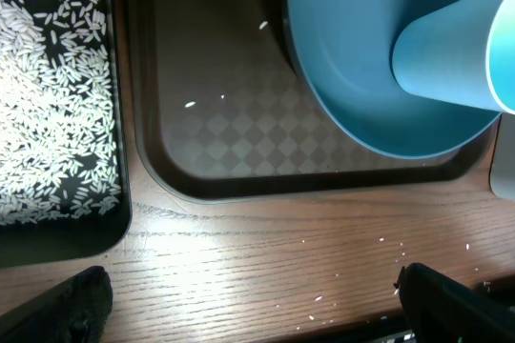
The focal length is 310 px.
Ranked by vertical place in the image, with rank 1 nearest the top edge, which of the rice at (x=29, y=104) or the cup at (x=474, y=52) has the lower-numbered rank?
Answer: the cup
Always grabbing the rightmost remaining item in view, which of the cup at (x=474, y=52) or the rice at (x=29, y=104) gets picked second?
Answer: the rice
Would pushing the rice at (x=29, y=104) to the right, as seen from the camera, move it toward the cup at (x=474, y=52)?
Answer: yes
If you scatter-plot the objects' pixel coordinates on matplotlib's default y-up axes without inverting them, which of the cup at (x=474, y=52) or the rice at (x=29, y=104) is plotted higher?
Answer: the rice
